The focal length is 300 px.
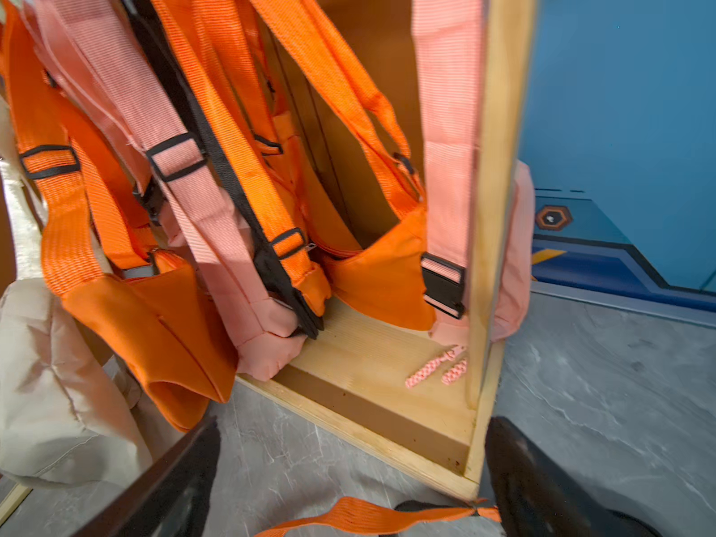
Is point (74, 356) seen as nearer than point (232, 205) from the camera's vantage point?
No

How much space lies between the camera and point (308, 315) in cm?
38.3

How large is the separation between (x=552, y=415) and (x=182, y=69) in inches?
19.47

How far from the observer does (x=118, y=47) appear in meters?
0.226

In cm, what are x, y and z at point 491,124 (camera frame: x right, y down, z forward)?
(6.4, -6.4, 14.4)

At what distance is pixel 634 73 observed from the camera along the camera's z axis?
289 millimetres

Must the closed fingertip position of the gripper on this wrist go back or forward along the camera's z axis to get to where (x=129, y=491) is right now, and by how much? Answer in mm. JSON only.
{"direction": "back", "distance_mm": 30}

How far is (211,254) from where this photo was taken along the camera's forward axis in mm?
316

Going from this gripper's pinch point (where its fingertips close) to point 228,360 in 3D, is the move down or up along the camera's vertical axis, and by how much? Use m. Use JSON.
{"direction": "down", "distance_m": 0.052}

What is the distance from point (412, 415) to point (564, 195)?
1.103ft

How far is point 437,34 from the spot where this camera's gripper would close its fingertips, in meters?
0.176

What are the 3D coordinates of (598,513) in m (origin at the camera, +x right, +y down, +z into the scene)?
(0.048, 0.046, 0.062)

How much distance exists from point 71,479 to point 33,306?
206 millimetres

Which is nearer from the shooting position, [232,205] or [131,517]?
[131,517]

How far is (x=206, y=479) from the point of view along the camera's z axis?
8.9cm

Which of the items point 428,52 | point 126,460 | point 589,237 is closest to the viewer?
point 428,52

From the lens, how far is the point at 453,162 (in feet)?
0.649

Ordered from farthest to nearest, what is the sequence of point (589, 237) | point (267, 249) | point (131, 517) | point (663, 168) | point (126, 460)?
point (589, 237)
point (126, 460)
point (663, 168)
point (267, 249)
point (131, 517)

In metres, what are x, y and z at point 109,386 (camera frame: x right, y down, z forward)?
(-0.309, 0.137, 0.372)

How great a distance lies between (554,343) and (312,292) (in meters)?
0.349

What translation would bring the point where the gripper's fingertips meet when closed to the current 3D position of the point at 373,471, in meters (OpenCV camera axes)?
(0.020, 0.185, 0.281)

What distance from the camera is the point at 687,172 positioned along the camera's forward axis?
1.074ft

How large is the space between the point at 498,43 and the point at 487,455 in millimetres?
144

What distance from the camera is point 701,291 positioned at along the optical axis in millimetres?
415

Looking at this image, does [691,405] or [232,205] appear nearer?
[232,205]

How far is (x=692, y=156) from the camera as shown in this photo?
317 mm

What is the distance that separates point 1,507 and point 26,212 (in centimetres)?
43.7
